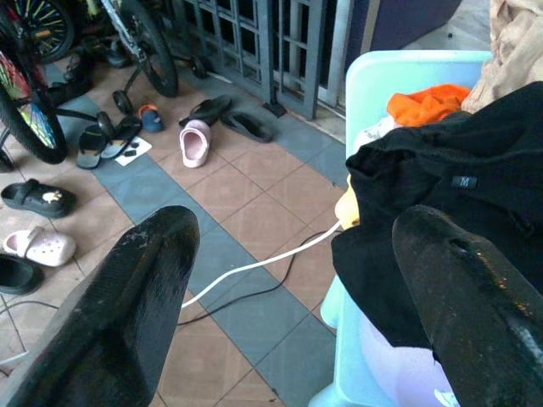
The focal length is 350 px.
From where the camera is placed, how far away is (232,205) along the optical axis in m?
1.003

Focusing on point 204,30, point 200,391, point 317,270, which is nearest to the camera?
point 200,391

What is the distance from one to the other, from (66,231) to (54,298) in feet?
0.664

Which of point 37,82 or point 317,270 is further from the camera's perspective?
point 37,82

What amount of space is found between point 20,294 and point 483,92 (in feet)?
3.547

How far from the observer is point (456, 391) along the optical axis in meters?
0.074

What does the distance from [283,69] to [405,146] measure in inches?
41.48

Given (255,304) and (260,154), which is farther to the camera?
(260,154)

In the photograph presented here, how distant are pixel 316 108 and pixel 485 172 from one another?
3.389 feet

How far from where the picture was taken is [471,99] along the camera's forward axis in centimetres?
24.7

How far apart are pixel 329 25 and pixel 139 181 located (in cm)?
77.6

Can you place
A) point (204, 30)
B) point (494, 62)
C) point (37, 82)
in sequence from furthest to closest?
point (204, 30), point (37, 82), point (494, 62)

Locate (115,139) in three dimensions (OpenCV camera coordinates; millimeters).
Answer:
(-545, -220, 1162)

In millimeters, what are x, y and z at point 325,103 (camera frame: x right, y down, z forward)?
(184, -361, 1231)

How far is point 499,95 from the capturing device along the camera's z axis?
22.9cm

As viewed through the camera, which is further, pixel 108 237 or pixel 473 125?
pixel 108 237

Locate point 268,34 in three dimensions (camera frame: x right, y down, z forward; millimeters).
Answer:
(-19, -535, 1068)

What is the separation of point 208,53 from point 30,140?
0.713m

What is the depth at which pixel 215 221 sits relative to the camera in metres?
0.974

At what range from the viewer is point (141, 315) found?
6.2 centimetres

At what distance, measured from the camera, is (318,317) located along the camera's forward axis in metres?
0.811

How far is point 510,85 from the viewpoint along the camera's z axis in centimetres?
22.9

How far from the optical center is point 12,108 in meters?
0.923
